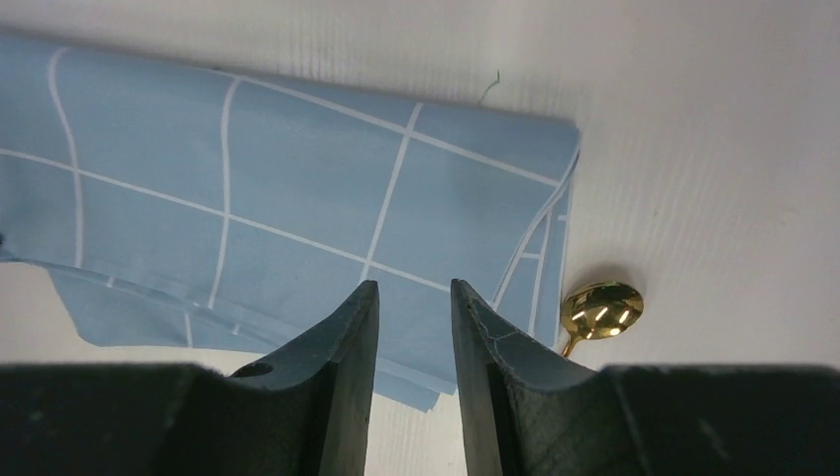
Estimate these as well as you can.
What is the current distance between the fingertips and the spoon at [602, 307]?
12.4 centimetres

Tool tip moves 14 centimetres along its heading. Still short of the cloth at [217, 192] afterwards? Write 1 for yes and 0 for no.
0

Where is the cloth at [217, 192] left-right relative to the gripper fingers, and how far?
left: 10.9 centimetres

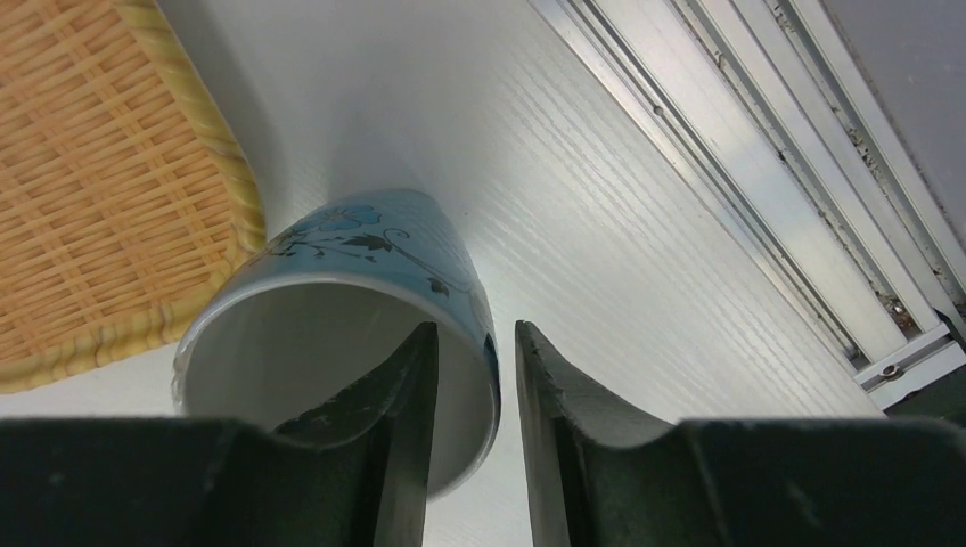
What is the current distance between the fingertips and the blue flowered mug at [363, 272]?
5.1 centimetres

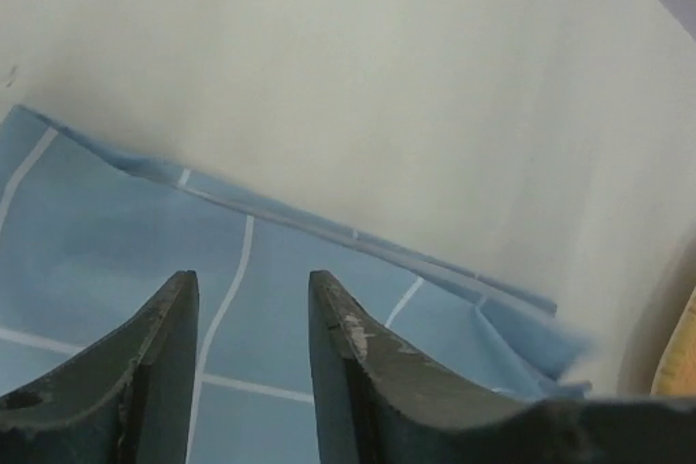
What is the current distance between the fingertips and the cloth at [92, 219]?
7.3 centimetres

